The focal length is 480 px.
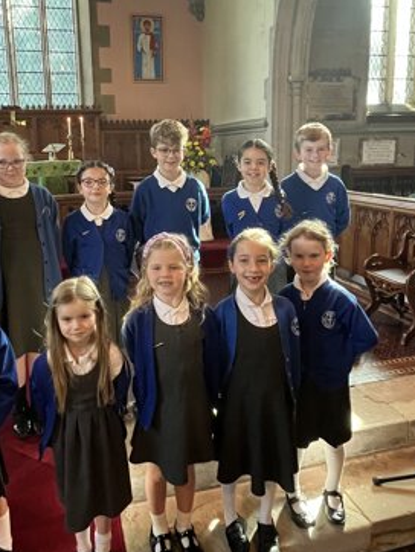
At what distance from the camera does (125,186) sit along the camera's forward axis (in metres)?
8.08

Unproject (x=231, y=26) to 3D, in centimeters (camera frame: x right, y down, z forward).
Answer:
(36, -378, 695)

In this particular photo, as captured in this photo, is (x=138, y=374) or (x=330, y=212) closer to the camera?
(x=138, y=374)

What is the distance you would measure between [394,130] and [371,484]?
596 centimetres

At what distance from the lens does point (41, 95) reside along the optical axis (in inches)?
316

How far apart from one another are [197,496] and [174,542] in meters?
0.33

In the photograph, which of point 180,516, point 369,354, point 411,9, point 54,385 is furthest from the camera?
point 411,9

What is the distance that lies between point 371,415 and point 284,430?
123 cm

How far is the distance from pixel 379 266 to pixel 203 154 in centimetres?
267

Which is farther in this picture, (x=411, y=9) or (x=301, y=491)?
(x=411, y=9)

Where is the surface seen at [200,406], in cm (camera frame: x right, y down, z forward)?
(-3, 48, 183)

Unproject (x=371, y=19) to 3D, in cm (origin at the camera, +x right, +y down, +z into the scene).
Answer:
(243, -383, 698)

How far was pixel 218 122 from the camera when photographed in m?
7.78

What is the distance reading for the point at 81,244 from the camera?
2.57 metres

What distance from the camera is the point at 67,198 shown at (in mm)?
5312

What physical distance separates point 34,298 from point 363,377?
7.33ft

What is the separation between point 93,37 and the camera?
301 inches

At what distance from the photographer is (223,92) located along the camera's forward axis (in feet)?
24.5

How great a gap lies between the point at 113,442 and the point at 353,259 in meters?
4.06

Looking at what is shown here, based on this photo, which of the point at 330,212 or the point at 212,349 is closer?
the point at 212,349

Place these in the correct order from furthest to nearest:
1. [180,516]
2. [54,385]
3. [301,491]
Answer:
[301,491] > [180,516] > [54,385]

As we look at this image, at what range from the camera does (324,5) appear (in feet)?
21.0

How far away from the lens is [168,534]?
2044mm
